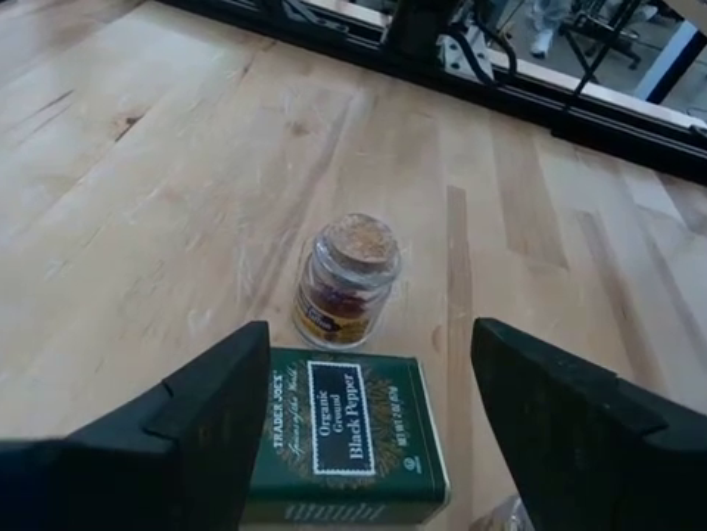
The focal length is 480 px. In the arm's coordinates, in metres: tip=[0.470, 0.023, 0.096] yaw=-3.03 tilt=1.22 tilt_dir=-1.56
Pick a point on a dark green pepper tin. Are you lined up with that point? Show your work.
Dark green pepper tin: pixel (349, 435)
Spot straight below the gripper: (306, 474)
Error right in the image ~ 0.014 m
Error up in the image ~ 0.015 m
Image right, in the arm's axes = (cos(yaw), sin(yaw)) = (cos(-3.03), sin(-3.03)) = (-0.994, -0.111)
Image up, in the arm's axes = (-sin(yaw), cos(yaw)) = (0.111, -0.994)
Move = error right * image right + error up * image up = 0.014 * (-0.994, -0.111) + 0.015 * (0.111, -0.994) = (-0.012, -0.016) m
New position = tip + move = (0.470, 0.023) + (-0.012, -0.016) = (0.458, 0.007) m
Length of the move = sqrt((-0.012)**2 + (-0.016)**2) = 0.02000 m
Lined up (within 0.02 m)? 0.02000 >= 0.02, so no
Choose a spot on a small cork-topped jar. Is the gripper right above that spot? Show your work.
Small cork-topped jar: pixel (349, 280)
Spot straight below the gripper: (306, 474)
Error right in the image ~ 0.011 m
Error up in the image ~ 0.073 m
Image right, in the arm's axes = (cos(yaw), sin(yaw)) = (cos(-3.03), sin(-3.03)) = (-0.994, -0.111)
Image up, in the arm's axes = (-sin(yaw), cos(yaw)) = (0.111, -0.994)
Move = error right * image right + error up * image up = 0.011 * (-0.994, -0.111) + 0.073 * (0.111, -0.994) = (-0.003, -0.074) m
New position = tip + move = (0.470, 0.023) + (-0.003, -0.074) = (0.467, -0.051) m
Length of the move = sqrt((-0.003)**2 + (-0.074)**2) = 0.074 m
Lined up (within 0.02 m)? 0.074 >= 0.02, so no
